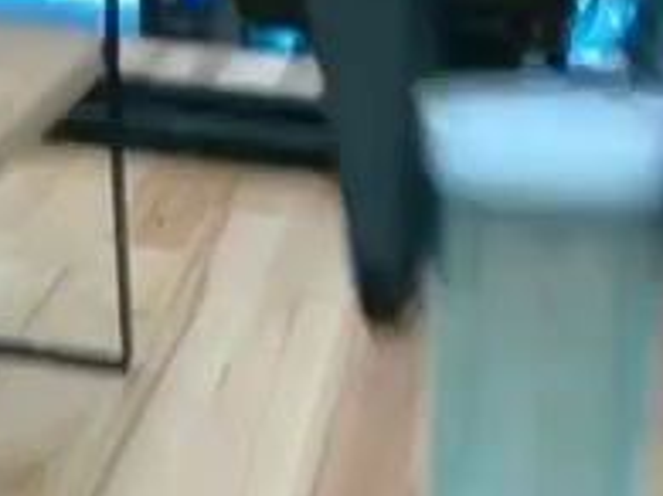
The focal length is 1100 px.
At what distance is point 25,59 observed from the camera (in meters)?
0.39

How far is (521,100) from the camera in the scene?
10.9 centimetres

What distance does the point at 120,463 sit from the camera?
428 mm

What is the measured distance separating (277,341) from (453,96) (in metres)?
0.40

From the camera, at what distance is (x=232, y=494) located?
1.370 ft

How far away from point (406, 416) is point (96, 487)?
0.440 feet

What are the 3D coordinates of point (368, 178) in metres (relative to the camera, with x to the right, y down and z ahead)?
(0.004, -0.007, 0.113)

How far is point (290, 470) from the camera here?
43.2cm

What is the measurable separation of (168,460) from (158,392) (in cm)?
4.5

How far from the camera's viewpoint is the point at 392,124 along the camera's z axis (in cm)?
11.3

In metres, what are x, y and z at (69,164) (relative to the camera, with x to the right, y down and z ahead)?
(-0.154, -0.047, 0.658)

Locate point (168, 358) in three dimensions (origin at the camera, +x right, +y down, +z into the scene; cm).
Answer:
(-7.3, 5.0, 49.3)

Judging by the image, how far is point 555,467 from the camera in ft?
0.37

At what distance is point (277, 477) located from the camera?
0.43 metres

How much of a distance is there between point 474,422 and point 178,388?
0.37 meters

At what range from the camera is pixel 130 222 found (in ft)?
1.97
